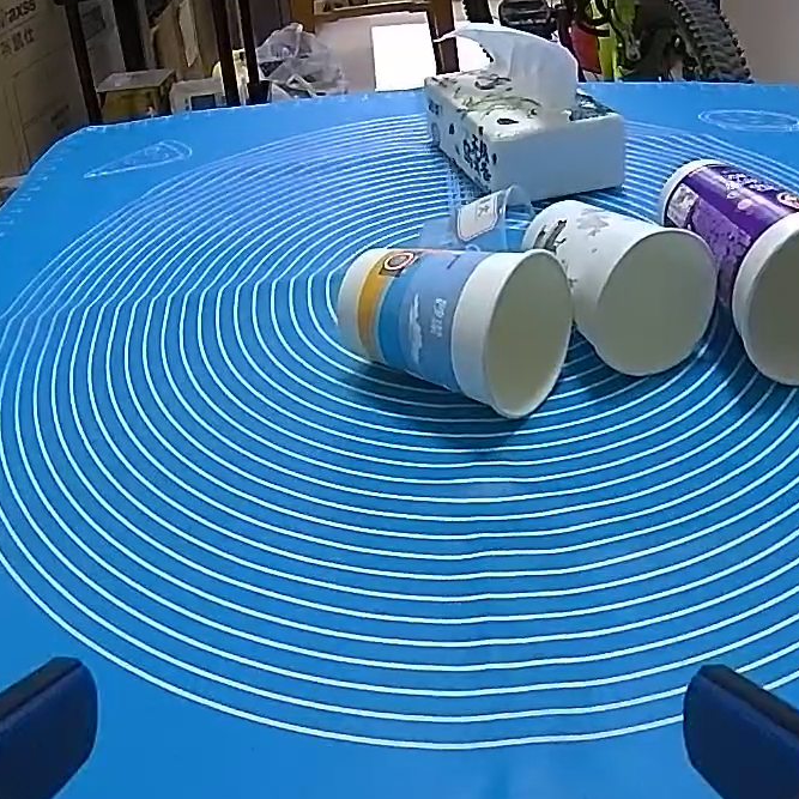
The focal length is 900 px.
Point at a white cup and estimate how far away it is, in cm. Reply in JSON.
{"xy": [623, 286], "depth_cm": 35.9}
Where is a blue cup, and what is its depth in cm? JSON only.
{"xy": [455, 328], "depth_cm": 34.3}
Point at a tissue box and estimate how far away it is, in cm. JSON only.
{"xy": [527, 137], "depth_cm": 49.8}
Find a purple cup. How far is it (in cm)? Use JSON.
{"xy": [779, 286], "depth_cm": 34.4}
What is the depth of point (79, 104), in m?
1.02
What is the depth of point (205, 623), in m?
0.30
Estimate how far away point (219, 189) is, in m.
0.59
